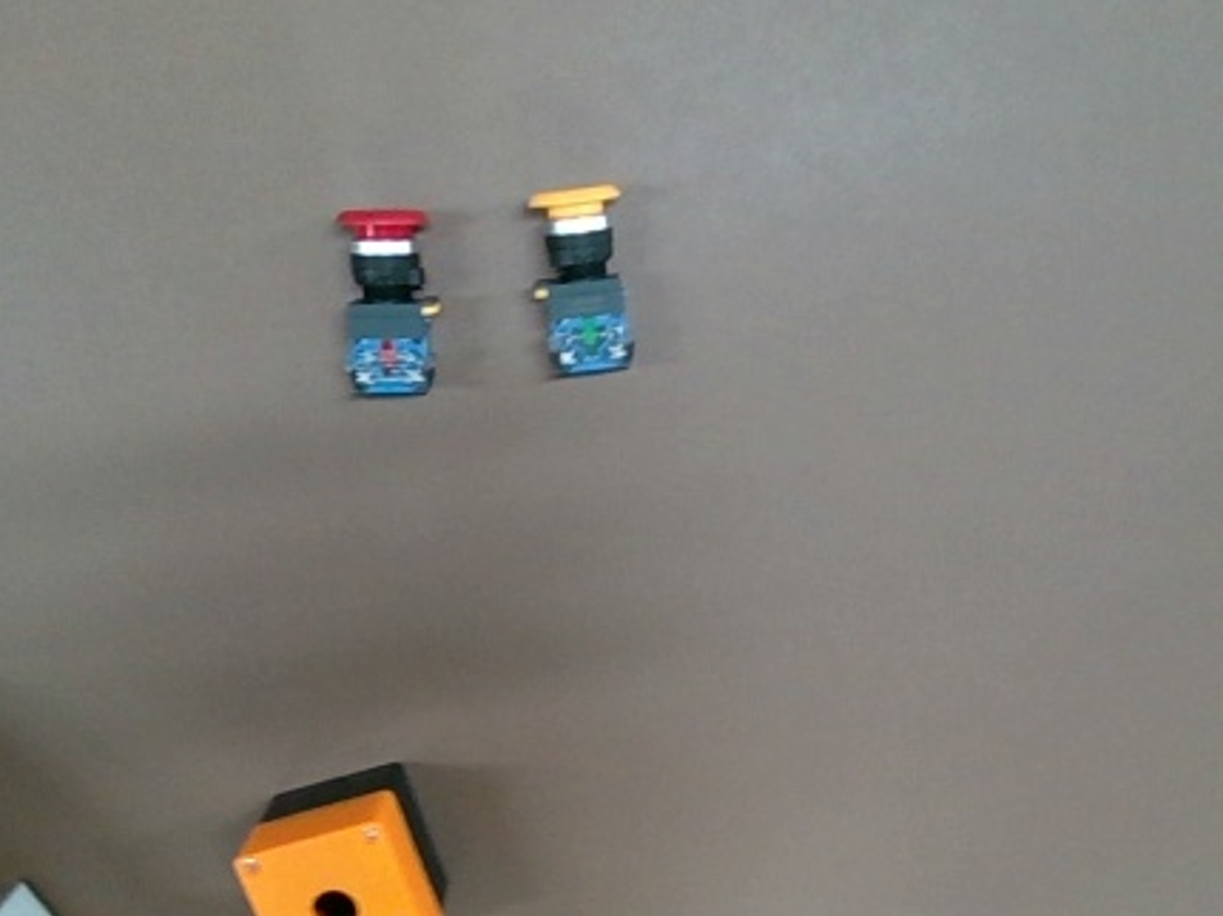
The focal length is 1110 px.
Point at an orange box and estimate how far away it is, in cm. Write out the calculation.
Position in the image: (339, 874)
Opposite edges: (250, 904), (437, 855)
Span in pixels = sqrt((437 - 250)^2 + (904 - 855)^2) = 193 px
True span ≈ 9.1 cm
Depth = focal length * true span / span in pixels = 1110 * 9.1 / 193 = 52.3 cm
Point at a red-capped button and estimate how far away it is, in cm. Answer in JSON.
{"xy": [379, 226], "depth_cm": 45.6}
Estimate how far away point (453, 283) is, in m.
0.490
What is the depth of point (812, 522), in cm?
52.8
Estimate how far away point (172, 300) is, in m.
0.488
